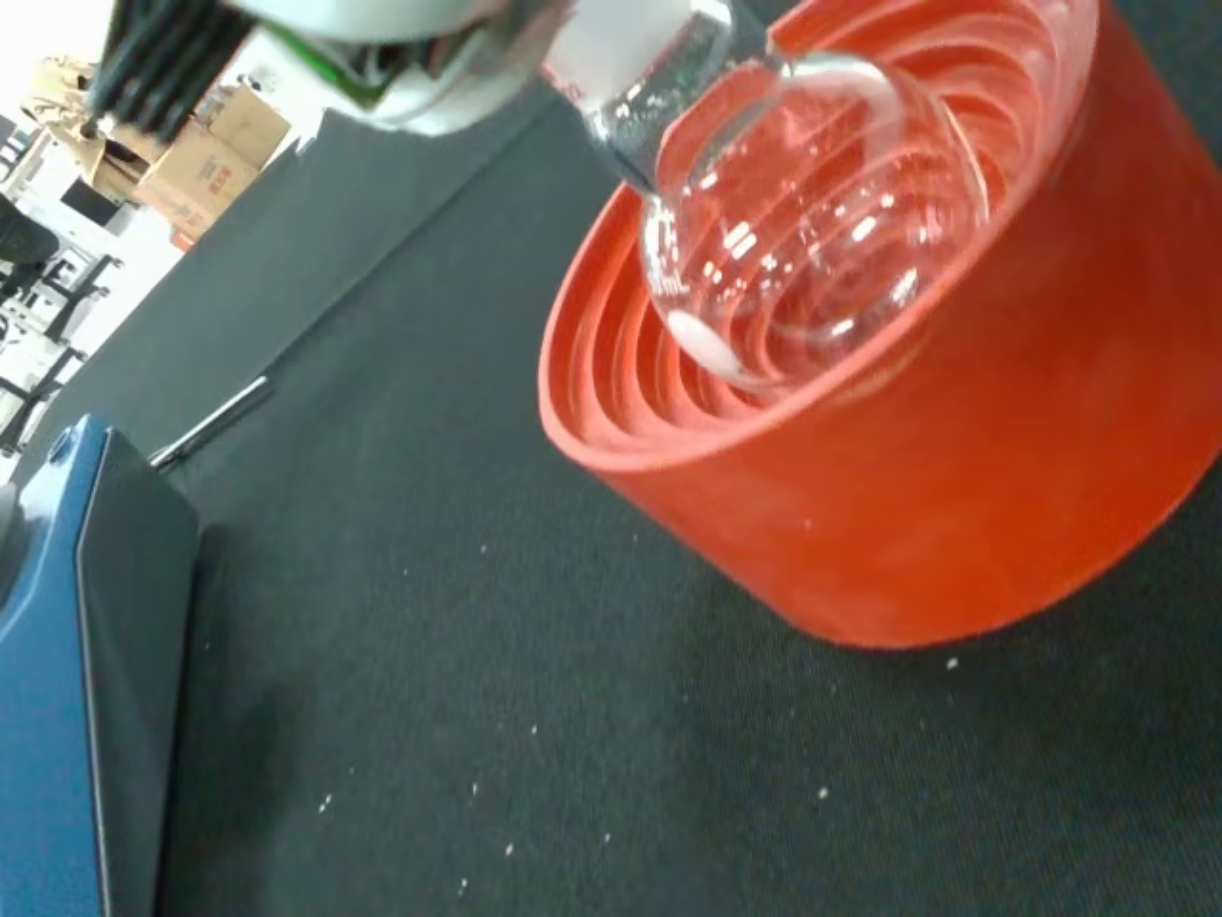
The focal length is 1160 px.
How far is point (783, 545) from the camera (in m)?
0.155
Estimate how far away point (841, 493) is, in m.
0.143
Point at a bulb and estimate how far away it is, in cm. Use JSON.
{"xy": [821, 195], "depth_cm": 16.0}
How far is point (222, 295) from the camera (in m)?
0.651
